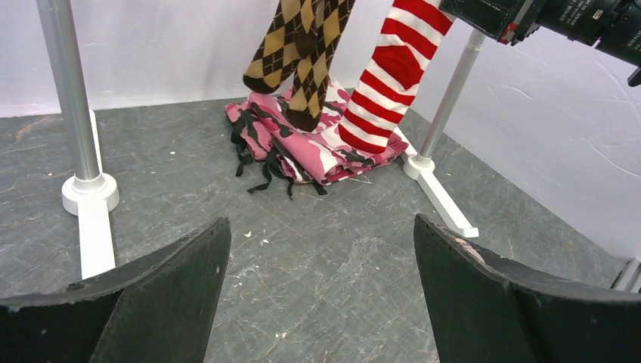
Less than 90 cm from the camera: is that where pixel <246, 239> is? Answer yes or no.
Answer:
Yes
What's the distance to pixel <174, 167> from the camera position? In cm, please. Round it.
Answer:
50
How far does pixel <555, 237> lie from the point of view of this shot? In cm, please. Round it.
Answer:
63
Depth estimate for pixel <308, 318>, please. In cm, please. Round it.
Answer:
38
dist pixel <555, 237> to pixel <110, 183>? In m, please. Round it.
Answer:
0.76
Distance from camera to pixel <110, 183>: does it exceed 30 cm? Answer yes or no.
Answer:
Yes
